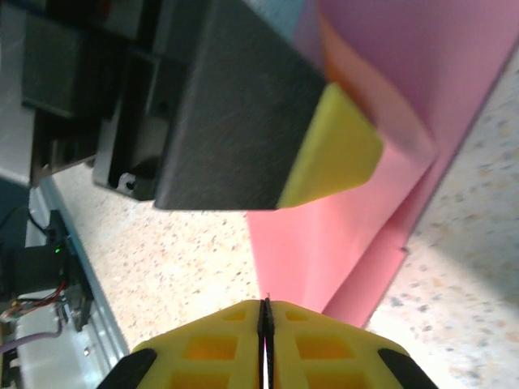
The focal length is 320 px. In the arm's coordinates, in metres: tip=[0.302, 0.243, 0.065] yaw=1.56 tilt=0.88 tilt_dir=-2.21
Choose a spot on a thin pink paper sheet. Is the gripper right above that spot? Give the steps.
Thin pink paper sheet: pixel (328, 254)
Where the gripper would land: (360, 279)
Gap right in the image ≈ -0.016 m
Gap up in the image ≈ 0.009 m
Image right, in the arm's axes = (cos(yaw), sin(yaw)) = (cos(1.56), sin(1.56)) = (0.011, 1.000)
Image up, in the arm's axes = (-sin(yaw), cos(yaw)) = (-1.000, 0.011)
Move = gap right × image right + gap up × image up = -0.016 × (0.011, 1.000) + 0.009 × (-1.000, 0.011) = (-0.009, -0.016) m
Target = tip + move = (0.302, 0.243) + (-0.009, -0.016) = (0.293, 0.227) m
Length of the move = √((-0.009)² + (-0.016)²) = 0.018 m
Lined up (within 0.02 m)? 0.018 < 0.02, so yes
